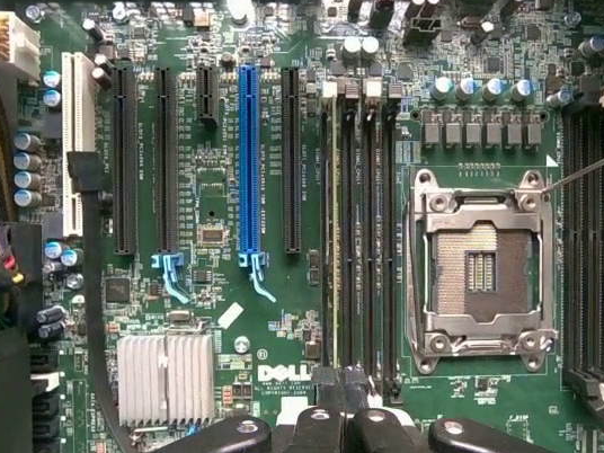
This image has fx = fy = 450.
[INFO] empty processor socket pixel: x=478, y=267
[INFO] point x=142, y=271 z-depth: 22.1 centimeters
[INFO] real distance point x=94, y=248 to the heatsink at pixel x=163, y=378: 7.1 centimeters
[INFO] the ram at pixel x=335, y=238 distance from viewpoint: 21.4 centimeters
